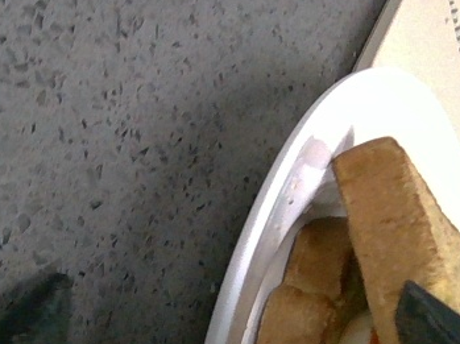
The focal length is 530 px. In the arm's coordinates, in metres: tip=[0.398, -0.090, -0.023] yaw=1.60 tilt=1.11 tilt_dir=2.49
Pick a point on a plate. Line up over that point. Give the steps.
Plate: pixel (378, 102)
Spot straight below the gripper: (135, 299)
Offset right in the picture ~ 0.054 m
Offset up in the picture ~ 0.057 m
Picture right, in the arm's axes = (cos(yaw), sin(yaw)) = (cos(1.60), sin(1.60)) = (-0.029, 1.000)
Picture up, in the arm's axes = (-sin(yaw), cos(yaw)) = (-1.000, -0.029)
Move = offset right * picture right + offset up * picture up = 0.054 * (-0.029, 1.000) + 0.057 * (-1.000, -0.029) = (-0.059, 0.052) m
New position = tip + move = (0.398, -0.090) + (-0.059, 0.052) = (0.339, -0.038) m
Distance to move = sqrt((-0.059)**2 + 0.052**2) = 0.079 m
Lined up before moving (within 0.02 m)? 0.079 >= 0.02, so no
